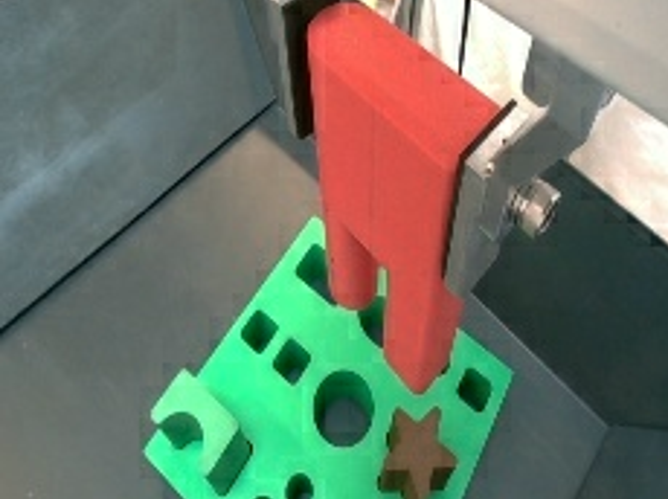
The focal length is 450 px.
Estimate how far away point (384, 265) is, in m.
0.15
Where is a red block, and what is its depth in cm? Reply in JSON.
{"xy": [396, 126], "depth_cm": 11.7}
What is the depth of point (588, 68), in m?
0.07
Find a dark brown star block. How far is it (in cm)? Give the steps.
Location: (416, 465)
Opposite edges: (389, 455), (455, 468)
Span in the image = √((455 - 389)² + (468 - 455)²) = 67 px
Physical span ≈ 4.8 cm
Distance from the camera = focal length · physical span / span in the image = 450 · 4.8 / 67 = 32.2 cm
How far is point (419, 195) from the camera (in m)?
0.12
